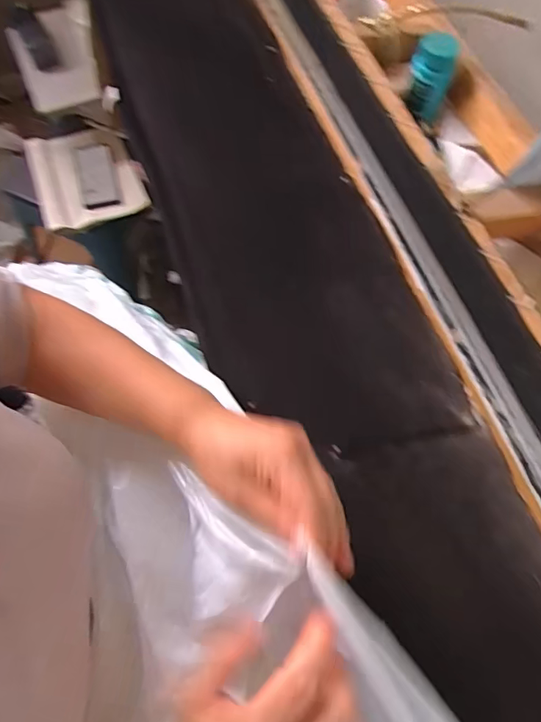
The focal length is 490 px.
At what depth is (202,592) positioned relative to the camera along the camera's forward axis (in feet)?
1.19

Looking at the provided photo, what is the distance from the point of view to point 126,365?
0.37 m

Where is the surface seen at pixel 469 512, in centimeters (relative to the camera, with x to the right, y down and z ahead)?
(17.2, 13.1, 42.6)

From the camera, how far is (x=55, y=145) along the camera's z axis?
1.02 m

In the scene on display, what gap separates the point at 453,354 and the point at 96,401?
33.3 cm

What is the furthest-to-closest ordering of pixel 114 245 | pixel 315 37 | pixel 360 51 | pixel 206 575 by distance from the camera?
pixel 114 245
pixel 315 37
pixel 360 51
pixel 206 575

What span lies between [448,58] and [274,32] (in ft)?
0.79

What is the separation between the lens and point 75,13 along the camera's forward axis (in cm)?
78.2

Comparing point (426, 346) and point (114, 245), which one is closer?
point (426, 346)

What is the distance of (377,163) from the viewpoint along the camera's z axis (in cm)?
54.1

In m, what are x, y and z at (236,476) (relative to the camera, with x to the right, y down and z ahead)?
(-0.023, 0.076, 0.327)

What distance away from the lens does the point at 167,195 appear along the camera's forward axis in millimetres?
589

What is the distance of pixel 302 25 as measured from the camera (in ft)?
2.07

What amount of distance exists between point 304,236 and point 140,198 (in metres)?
0.55

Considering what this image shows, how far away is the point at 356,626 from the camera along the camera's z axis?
0.30m

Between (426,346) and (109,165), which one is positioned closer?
(426,346)

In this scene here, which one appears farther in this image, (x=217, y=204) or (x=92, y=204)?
(x=92, y=204)

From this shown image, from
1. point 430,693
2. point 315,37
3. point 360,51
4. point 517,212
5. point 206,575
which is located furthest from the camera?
point 315,37

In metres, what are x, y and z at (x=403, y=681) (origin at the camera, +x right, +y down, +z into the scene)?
(0.081, 0.196, 0.301)

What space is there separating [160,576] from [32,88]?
94.6 cm

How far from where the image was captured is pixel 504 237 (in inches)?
20.83

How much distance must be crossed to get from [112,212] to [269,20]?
1.523ft

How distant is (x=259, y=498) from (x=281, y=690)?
10.6 cm
